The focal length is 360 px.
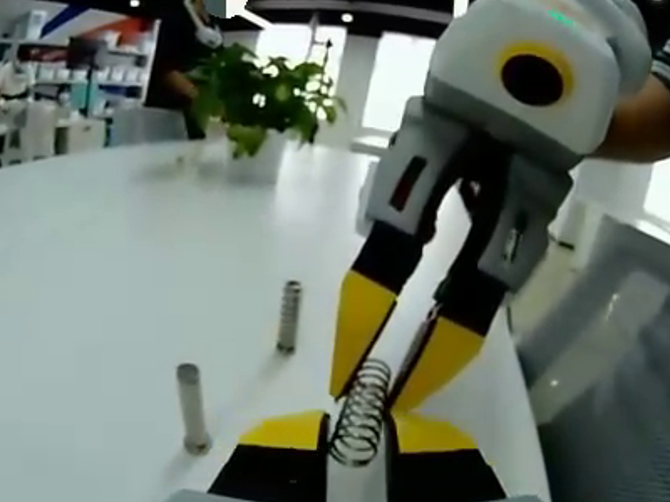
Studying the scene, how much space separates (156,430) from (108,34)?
5.650m

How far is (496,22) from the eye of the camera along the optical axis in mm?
88

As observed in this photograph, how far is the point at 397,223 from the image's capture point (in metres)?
0.134

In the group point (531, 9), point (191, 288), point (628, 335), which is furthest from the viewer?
point (191, 288)

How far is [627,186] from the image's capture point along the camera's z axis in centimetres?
293.4

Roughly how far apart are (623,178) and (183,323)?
444.6 cm

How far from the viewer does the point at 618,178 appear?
3057mm

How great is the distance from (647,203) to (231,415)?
4.211 meters

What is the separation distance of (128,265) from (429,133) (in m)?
0.341

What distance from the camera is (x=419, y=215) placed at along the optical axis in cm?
13.5

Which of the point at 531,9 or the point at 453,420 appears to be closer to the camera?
the point at 531,9

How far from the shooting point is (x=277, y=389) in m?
0.225

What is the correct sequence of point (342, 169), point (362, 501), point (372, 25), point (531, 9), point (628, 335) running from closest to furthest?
point (531, 9), point (362, 501), point (628, 335), point (342, 169), point (372, 25)

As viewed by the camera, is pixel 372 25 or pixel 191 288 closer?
pixel 191 288

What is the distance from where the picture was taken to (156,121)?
124.5cm

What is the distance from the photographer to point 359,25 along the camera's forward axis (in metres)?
4.426

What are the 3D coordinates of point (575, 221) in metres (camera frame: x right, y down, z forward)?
(2.842, -0.347, 3.504)

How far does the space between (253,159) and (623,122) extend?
2.322 ft

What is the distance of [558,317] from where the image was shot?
290 mm

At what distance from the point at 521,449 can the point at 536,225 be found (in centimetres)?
16.4

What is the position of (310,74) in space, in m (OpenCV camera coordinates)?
(-0.061, -0.402, 0.738)

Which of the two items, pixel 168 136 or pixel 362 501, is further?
pixel 168 136

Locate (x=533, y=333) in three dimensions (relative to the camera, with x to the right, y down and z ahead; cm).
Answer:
(20.0, 8.5, 31.2)
